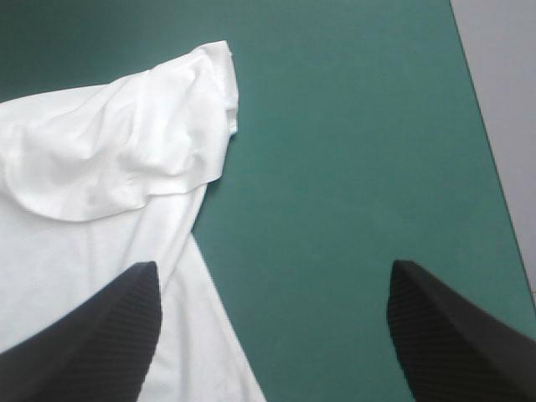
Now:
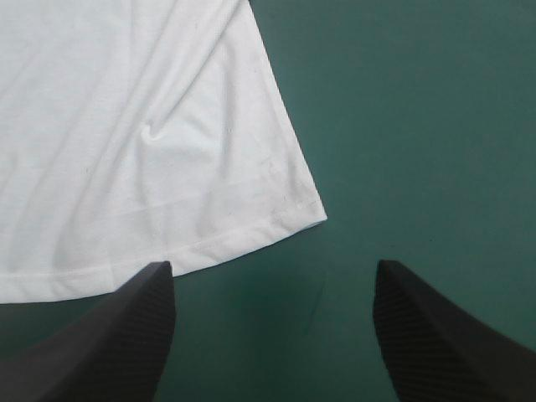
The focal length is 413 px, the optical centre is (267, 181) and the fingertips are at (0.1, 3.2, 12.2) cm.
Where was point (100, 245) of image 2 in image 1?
out of view
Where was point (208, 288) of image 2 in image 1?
out of view
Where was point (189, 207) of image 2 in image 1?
out of view
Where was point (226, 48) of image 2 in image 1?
[177, 283]
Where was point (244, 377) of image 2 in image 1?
out of view
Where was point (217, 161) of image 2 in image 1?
[177, 389]
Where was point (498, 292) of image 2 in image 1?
out of view
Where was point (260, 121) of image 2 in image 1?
[213, 346]
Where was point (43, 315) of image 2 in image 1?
out of view
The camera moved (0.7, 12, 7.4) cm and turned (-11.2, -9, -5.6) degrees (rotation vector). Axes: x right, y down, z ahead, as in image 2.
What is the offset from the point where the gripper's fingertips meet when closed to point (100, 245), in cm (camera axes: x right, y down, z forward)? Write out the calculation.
In image 1: out of view, so can't triangulate
Depth ≈ 31.2 cm
Right of the camera = (x − centre x) × depth ÷ focal length = (100 − 267) × 31.2 ÷ 413 = -12.6 cm
Down from the camera = (y − centre y) × depth ÷ focal length = (245 − 181) × 31.2 ÷ 413 = 4.8 cm
Offset = (right, down, depth) − fingertips = (-12.6, 4.8, 31.2) − (0.1, 3.2, 12.2) = (-12.7, 1.6, 19.0) cm
Between the fingers? no
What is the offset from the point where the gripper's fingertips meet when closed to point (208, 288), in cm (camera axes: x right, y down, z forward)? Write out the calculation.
In image 1: out of view, so can't triangulate
Depth ≈ 30.9 cm
Right of the camera = (x − centre x) × depth ÷ focal length = (208 − 267) × 30.9 ÷ 413 = -4.4 cm
Down from the camera = (y − centre y) × depth ÷ focal length = (288 − 181) × 30.9 ÷ 413 = 8.0 cm
Offset = (right, down, depth) − fingertips = (-4.4, 8.0, 30.9) − (0.1, 3.2, 12.2) = (-4.5, 4.8, 18.7) cm
Between the fingers? no
